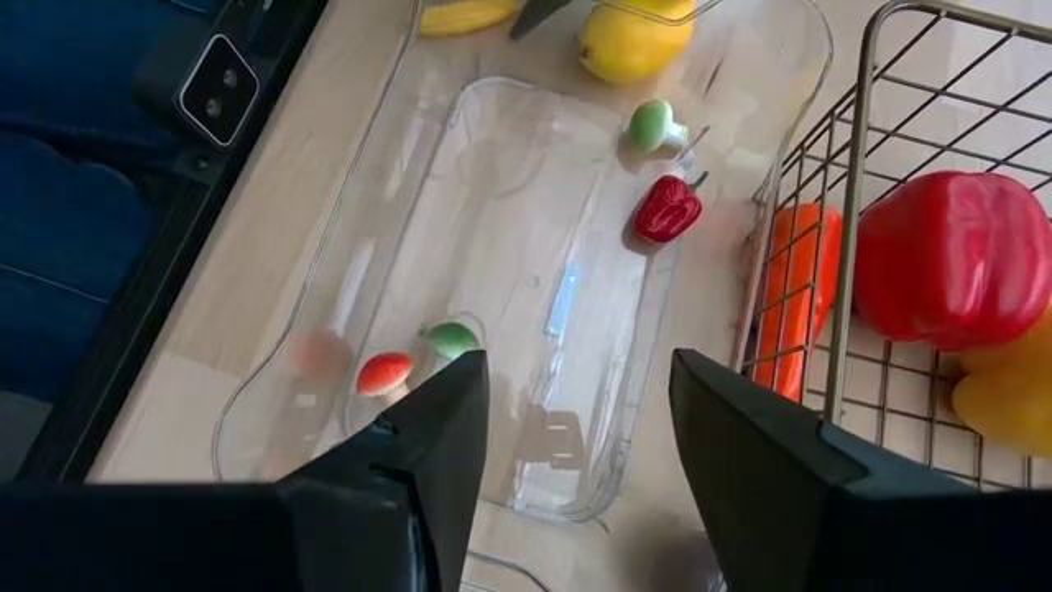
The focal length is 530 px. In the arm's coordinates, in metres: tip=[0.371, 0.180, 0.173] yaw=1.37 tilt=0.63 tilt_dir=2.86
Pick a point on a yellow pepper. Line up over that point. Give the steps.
Yellow pepper: pixel (1003, 395)
Going straight down, the gripper lands at: (523, 424)
Offset right in the image ≈ 0.235 m
Offset up in the image ≈ 0.014 m
Image right, in the arm's axes = (cos(yaw), sin(yaw)) = (cos(1.37), sin(1.37)) = (0.199, 0.980)
Image up, in the arm's axes = (-sin(yaw), cos(yaw)) = (-0.980, 0.199)
Move = offset right × image right + offset up × image up = 0.235 × (0.199, 0.980) + 0.014 × (-0.980, 0.199) = (0.033, 0.233) m
Goal = tip + move = (0.371, 0.180) + (0.033, 0.233) = (0.404, 0.413) m
Distance to move = √(0.033² + 0.233²) = 0.235 m
Lined up to begin with (within 0.02 m)? 0.235 ≥ 0.02, so no
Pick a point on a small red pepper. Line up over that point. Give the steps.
Small red pepper: pixel (669, 211)
Going straight down, the gripper lands at: (523, 424)
Offset right in the image ≈ 0.073 m
Offset up in the image ≈ 0.107 m
Image right, in the arm's axes = (cos(yaw), sin(yaw)) = (cos(1.37), sin(1.37)) = (0.199, 0.980)
Image up, in the arm's axes = (-sin(yaw), cos(yaw)) = (-0.980, 0.199)
Move = offset right × image right + offset up × image up = 0.073 × (0.199, 0.980) + 0.107 × (-0.980, 0.199) = (-0.090, 0.093) m
Goal = tip + move = (0.371, 0.180) + (-0.090, 0.093) = (0.281, 0.273) m
Distance to move = √((-0.090)² + 0.093²) = 0.129 m
Lined up to begin with (within 0.02 m)? 0.129 ≥ 0.02, so no
